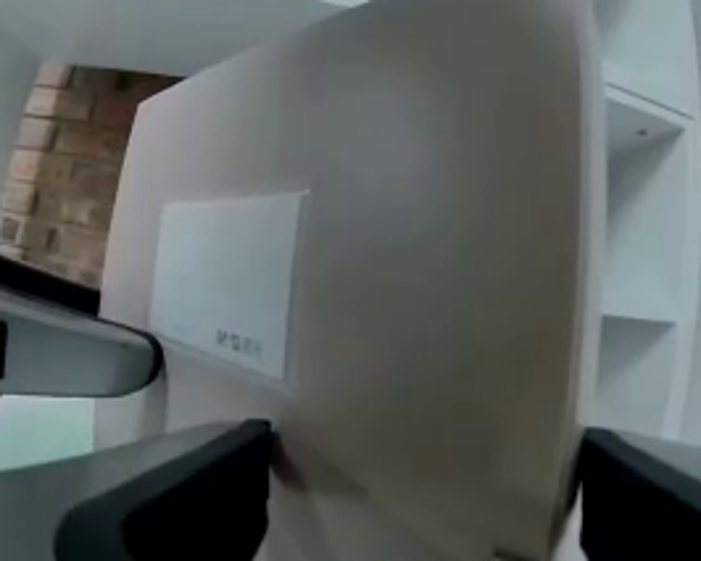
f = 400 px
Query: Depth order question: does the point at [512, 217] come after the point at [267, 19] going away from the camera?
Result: no
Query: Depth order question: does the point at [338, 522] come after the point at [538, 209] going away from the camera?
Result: yes
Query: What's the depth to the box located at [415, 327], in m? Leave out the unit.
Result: 0.083
